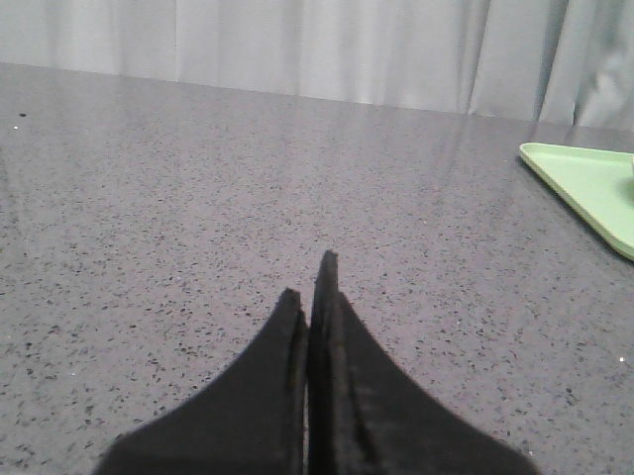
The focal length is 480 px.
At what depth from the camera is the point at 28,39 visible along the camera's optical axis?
2.324 ft

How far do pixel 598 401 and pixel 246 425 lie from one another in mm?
212

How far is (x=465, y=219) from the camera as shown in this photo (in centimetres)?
38.2

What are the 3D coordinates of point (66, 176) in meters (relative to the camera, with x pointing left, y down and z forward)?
(0.195, -0.030, 0.380)

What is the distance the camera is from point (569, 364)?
0.782 feet

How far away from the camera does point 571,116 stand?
75.2 centimetres

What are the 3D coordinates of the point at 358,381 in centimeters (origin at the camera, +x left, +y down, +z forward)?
(-0.6, 2.6, 7.7)

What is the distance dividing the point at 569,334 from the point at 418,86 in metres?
0.542

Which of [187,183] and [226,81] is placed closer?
[187,183]

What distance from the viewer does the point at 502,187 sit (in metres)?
0.458

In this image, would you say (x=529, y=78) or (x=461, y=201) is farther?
(x=529, y=78)

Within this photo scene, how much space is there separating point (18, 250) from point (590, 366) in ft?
1.020

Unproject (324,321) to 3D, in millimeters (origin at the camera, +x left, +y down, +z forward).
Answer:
(-1, 23, 106)

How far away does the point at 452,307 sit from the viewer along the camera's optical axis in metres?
0.272

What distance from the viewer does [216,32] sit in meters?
0.707

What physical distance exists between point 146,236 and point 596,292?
11.16 inches

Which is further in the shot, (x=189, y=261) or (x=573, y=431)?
(x=189, y=261)

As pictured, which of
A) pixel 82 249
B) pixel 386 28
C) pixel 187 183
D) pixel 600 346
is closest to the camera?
pixel 600 346

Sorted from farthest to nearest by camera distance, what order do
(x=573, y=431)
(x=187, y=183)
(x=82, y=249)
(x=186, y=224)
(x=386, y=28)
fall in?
(x=386, y=28), (x=187, y=183), (x=186, y=224), (x=82, y=249), (x=573, y=431)

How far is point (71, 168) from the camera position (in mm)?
395

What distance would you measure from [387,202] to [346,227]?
64 millimetres

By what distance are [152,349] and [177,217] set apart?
0.134 meters

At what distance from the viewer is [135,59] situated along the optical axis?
2.370ft
